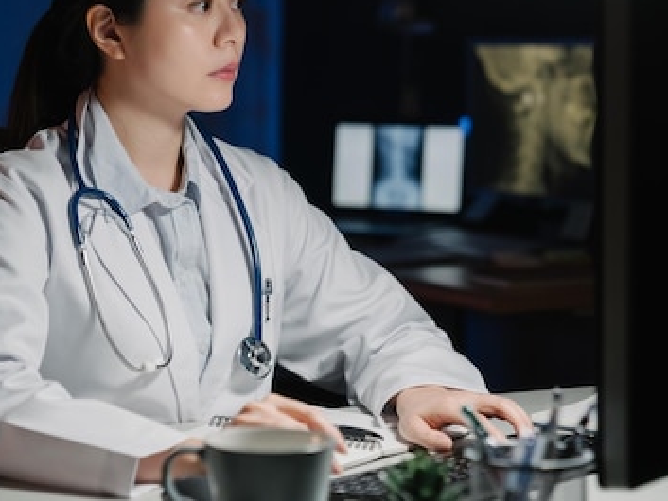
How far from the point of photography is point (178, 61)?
1.86 meters

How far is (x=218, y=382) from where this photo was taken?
6.12ft

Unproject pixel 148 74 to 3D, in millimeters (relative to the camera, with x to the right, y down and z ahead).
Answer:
(-215, -204, 1879)

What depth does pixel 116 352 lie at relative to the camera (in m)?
1.76

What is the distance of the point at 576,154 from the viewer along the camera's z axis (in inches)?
150

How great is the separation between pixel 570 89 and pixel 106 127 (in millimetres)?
2097

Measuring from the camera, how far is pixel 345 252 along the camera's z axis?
205cm

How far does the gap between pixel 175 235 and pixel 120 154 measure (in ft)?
0.37

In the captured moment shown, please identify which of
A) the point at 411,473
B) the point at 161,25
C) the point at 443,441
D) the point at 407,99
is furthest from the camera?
the point at 407,99

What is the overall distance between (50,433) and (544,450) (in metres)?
0.48

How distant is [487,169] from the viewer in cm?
407

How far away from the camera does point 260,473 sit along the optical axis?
1.14m

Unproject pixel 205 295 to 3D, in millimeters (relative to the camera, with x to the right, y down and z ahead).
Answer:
(-149, 53, 1893)

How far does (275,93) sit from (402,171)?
0.93 meters

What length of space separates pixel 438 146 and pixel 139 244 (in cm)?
233

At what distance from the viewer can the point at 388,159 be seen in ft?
13.6

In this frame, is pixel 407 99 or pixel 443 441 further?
pixel 407 99

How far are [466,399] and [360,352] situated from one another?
30 cm

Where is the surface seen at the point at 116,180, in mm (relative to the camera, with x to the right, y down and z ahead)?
(-248, -80, 1847)

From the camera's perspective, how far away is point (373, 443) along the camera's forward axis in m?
1.58

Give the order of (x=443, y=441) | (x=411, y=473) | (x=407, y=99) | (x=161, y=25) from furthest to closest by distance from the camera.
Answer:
(x=407, y=99), (x=161, y=25), (x=443, y=441), (x=411, y=473)

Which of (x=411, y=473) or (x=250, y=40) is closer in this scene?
(x=411, y=473)

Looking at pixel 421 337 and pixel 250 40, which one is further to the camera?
pixel 250 40
